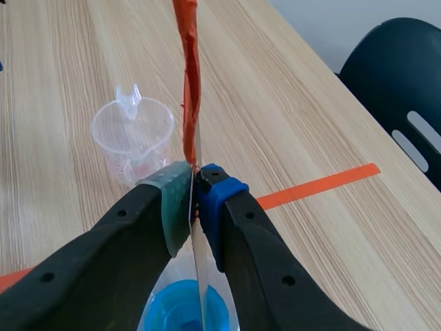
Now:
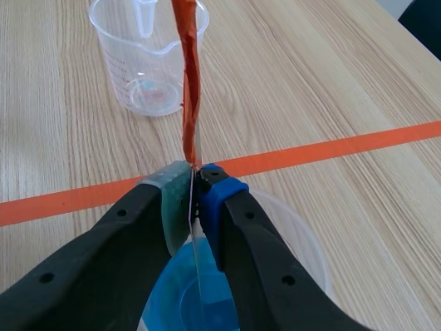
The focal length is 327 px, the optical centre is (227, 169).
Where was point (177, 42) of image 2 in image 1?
[152, 148]
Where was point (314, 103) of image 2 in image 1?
[262, 162]
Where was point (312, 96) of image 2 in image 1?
[261, 155]
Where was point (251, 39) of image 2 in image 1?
[214, 109]
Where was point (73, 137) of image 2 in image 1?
[85, 209]
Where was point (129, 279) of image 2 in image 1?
on the gripper
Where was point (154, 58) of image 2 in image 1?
[137, 159]
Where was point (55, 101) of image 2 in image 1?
[69, 181]
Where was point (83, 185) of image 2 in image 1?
hidden
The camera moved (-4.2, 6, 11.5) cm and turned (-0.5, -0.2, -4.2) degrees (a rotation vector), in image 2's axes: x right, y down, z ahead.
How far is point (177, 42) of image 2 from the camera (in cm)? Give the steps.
Match in image 1: (152, 148)
Lens distortion: small
Corrected for the turn = (152, 148) rotated by (0.5, 0.2, 4.2) degrees = (155, 140)
Shift in y = 140 − 42 = 98 px
Pixels from centre = 140 − 169 = -29 px
Depth = (focal length × move down − pixels from centre × move ahead) ÷ shift = (327 × 6 − (-29) × 11.5) ÷ 98 = (1962 − (-333.5)) ÷ 98 = 2295.5 ÷ 98 = 23.4 cm
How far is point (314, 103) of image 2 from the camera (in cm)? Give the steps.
Match in image 1: (262, 162)
Lens distortion: small
Corrected for the turn = (262, 162) rotated by (0.5, 0.2, 4.2) degrees = (264, 162)
Shift in y = 162 − 103 = 59 px
Pixels from centre = 162 − 169 = -7 px
Depth = (focal length × move down − pixels from centre × move ahead) ÷ shift = (327 × 6 − (-7) × 11.5) ÷ 59 = (1962 − (-80.5)) ÷ 59 = 2042.5 ÷ 59 = 34.6 cm
